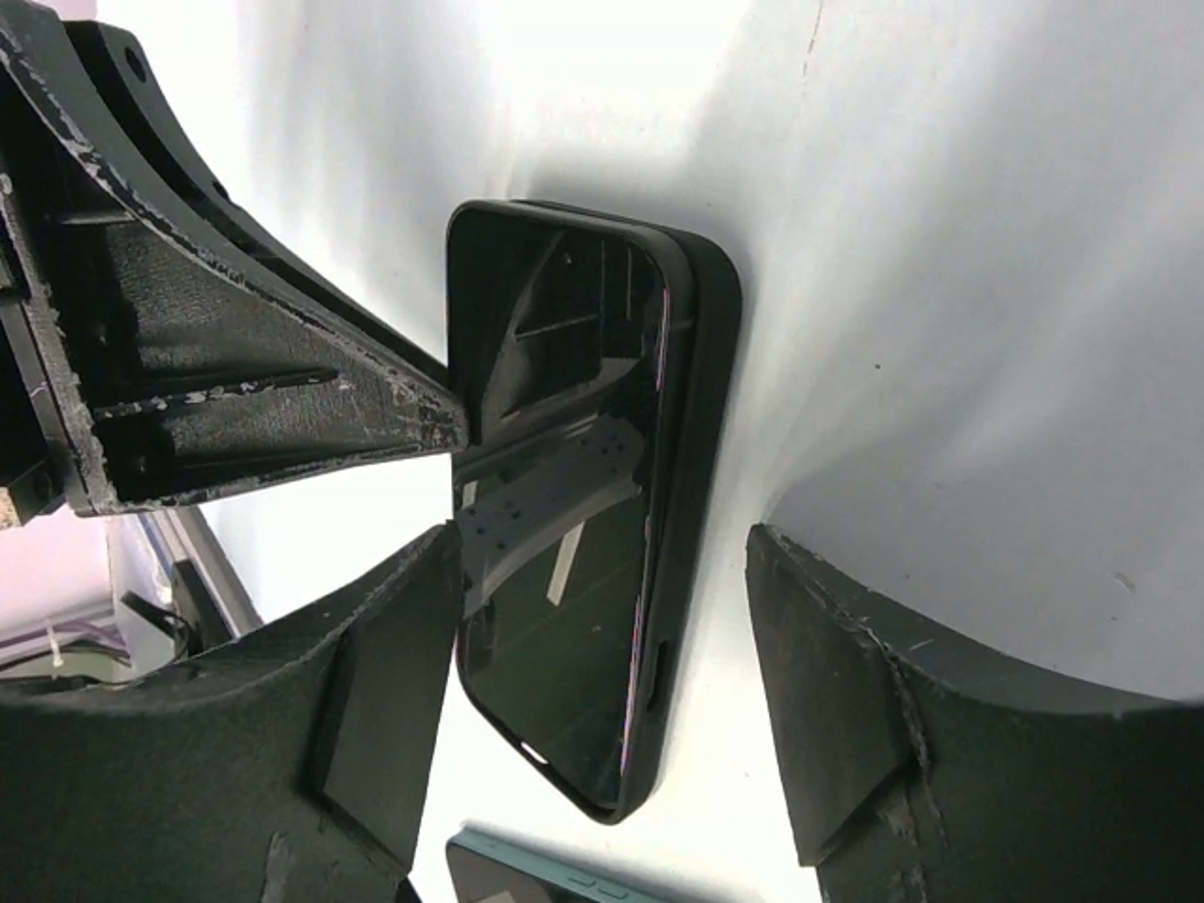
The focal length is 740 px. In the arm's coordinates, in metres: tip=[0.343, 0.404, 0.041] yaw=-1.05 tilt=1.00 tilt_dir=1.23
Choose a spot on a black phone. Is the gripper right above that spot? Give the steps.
Black phone: at (595, 324)
Where the gripper would land: (634, 530)
Error right in the image ≈ -0.009 m
Error up in the image ≈ 0.043 m
Image right, in the arm's axes = (cos(yaw), sin(yaw)) = (cos(-1.05), sin(-1.05)) = (0.498, -0.867)
Image up, in the arm's axes = (-sin(yaw), cos(yaw)) = (0.867, 0.498)
Move = error right × image right + error up × image up = -0.009 × (0.498, -0.867) + 0.043 × (0.867, 0.498) = (0.033, 0.029) m
Goal = tip + move = (0.343, 0.404) + (0.033, 0.029) = (0.376, 0.433) m
Distance to move = √(0.033² + 0.029²) = 0.044 m
Lined up (within 0.02 m)? 0.044 ≥ 0.02, so no
